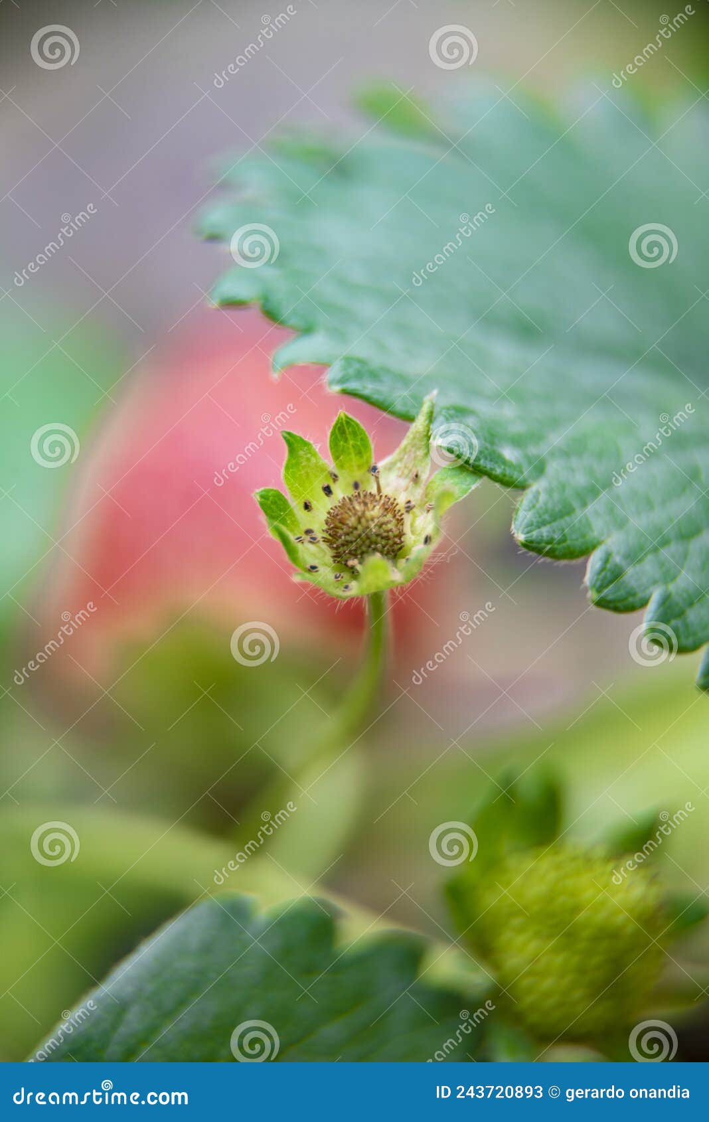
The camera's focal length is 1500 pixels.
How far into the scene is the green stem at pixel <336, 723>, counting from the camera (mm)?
112 mm
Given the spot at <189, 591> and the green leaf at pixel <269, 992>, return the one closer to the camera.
the green leaf at pixel <269, 992>
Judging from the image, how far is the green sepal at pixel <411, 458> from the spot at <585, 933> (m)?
0.036 m
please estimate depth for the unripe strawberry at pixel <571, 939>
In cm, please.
10.4 cm
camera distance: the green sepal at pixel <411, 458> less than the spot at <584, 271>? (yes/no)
yes
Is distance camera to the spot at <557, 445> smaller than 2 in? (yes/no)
no
